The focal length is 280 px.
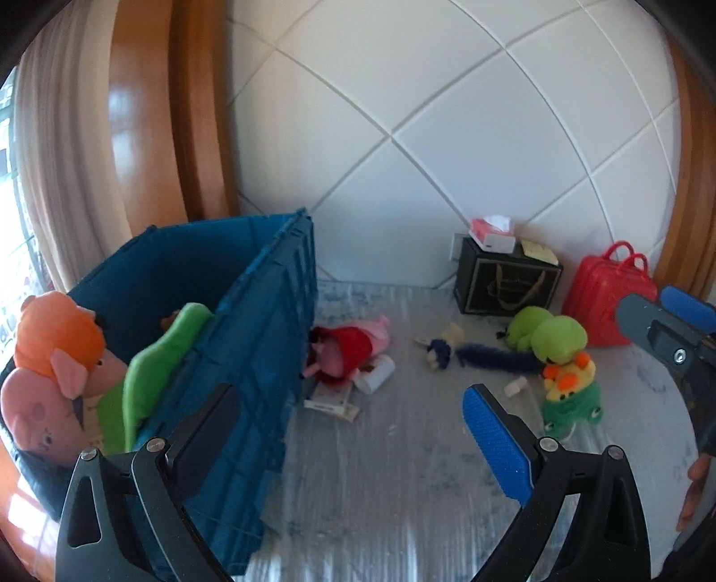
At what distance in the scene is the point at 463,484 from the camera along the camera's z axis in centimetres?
36.7

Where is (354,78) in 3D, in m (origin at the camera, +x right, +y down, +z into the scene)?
(0.004, -0.548, 0.515)

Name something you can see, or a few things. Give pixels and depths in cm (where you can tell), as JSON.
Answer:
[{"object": "red-dressed pig plush", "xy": [347, 352], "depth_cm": 51.0}, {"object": "green frog plush", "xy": [544, 334], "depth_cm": 50.1}, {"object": "blue crate", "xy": [251, 340]}, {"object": "orange hood", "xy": [44, 358]}, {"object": "white bottle", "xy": [376, 376], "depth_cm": 53.4}, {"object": "small blue doll", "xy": [441, 352], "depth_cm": 58.0}]

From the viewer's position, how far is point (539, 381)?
521 millimetres

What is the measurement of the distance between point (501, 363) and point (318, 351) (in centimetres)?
41.9

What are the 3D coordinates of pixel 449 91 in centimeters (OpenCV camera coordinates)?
(23.7, -51.5, 50.0)

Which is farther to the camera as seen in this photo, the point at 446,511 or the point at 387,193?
the point at 387,193

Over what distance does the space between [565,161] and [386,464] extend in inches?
34.38

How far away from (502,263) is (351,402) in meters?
0.50

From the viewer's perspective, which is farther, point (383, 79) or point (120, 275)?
point (383, 79)

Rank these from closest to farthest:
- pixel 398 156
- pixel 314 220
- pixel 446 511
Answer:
pixel 446 511 < pixel 398 156 < pixel 314 220

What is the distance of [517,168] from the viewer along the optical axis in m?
0.58

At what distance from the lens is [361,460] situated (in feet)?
1.38

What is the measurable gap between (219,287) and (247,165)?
1.215ft

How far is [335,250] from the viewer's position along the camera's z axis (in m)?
0.83

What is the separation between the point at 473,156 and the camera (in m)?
0.60

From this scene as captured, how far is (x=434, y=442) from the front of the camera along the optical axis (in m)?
0.44

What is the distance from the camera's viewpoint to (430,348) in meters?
0.60
